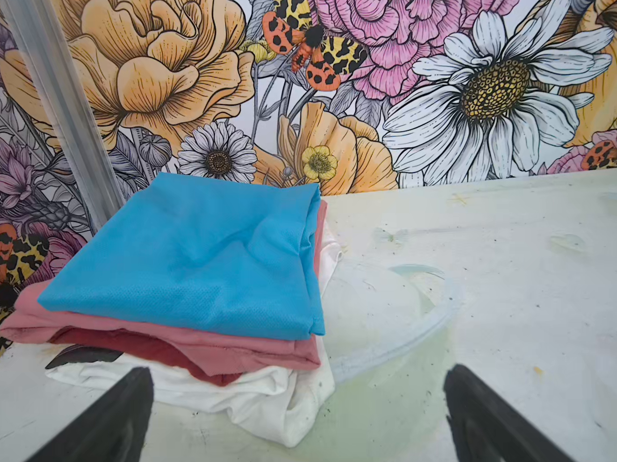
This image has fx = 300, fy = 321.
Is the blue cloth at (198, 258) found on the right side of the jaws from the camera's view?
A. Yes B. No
B
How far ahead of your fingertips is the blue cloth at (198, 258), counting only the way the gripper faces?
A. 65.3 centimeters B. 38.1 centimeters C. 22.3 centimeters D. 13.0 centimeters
D
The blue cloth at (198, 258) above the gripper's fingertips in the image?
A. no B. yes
B
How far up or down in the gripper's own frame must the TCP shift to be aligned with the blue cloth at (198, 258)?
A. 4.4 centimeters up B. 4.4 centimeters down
B
